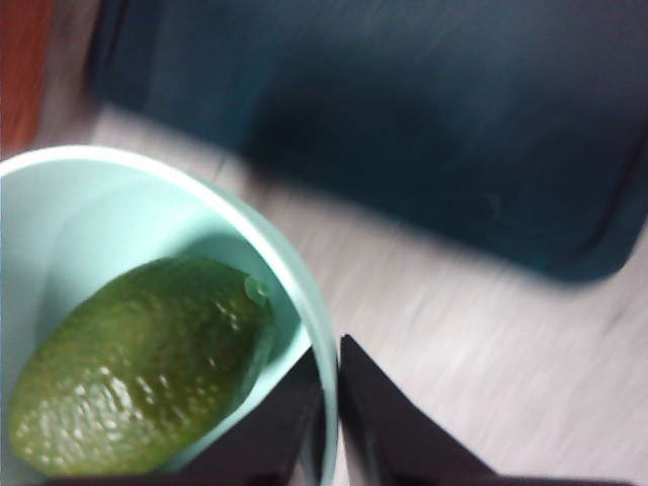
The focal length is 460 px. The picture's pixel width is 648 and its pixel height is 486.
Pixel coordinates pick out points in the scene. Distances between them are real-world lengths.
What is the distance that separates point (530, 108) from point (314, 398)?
0.154 m

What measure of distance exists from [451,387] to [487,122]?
0.118 m

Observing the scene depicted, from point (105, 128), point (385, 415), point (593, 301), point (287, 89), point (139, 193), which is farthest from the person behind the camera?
point (105, 128)

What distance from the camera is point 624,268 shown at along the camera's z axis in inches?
7.36

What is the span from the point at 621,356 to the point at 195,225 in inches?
7.01

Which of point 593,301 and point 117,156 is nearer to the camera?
point 117,156

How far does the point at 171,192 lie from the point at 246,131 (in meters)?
0.085

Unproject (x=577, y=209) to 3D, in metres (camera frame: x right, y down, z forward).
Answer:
(0.099, -0.013, 0.186)

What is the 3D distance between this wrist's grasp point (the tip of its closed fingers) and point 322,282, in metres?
0.098

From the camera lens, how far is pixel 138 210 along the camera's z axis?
15.0 cm

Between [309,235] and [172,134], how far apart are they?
3.40 inches

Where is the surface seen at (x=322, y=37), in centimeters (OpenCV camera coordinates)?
(-0.4, -9.2, 20.7)

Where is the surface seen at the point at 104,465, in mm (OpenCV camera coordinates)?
(-58, 57, 117)

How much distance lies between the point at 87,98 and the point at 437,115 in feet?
0.598

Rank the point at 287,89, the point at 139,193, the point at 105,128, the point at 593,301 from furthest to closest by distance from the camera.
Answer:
the point at 105,128 → the point at 287,89 → the point at 593,301 → the point at 139,193

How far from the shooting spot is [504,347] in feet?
0.661

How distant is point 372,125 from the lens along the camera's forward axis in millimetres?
204

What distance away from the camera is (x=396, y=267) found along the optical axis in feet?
0.690

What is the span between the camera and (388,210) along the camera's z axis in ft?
0.673

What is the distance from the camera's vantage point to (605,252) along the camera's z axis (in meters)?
0.183

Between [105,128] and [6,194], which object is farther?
[105,128]

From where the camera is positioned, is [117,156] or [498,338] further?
[498,338]

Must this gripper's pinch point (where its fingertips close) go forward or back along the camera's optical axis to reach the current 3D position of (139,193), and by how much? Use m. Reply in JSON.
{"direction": "forward", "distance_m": 0.020}

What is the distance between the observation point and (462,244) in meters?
0.198

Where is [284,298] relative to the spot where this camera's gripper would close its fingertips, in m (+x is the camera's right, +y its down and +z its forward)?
(-0.017, -0.010, 0.033)

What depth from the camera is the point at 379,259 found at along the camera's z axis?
0.212 m

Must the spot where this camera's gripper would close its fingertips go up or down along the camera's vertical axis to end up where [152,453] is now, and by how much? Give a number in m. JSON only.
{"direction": "down", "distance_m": 0.025}
